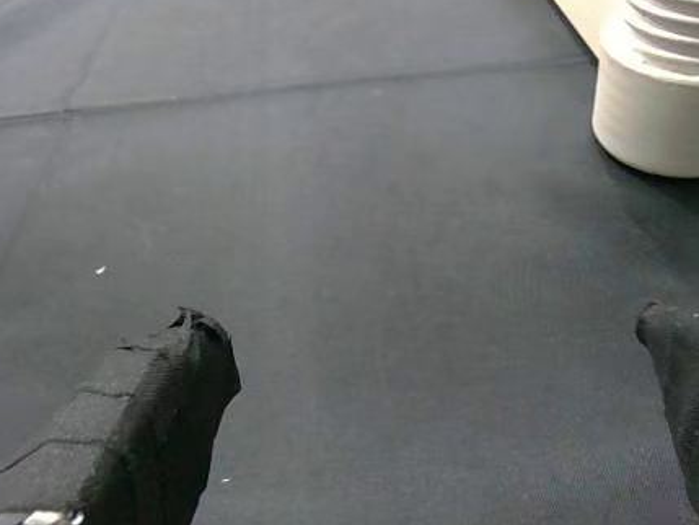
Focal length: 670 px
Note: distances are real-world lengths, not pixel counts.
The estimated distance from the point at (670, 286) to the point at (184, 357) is 14 centimeters.
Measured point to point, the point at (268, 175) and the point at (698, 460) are 18 centimeters apart.
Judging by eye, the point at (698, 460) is 9 centimeters from the camera.
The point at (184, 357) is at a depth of 9 centimeters.
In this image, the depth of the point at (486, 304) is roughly 18 centimeters.
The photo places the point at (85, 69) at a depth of 31 centimeters.
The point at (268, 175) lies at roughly 24 centimeters from the camera.
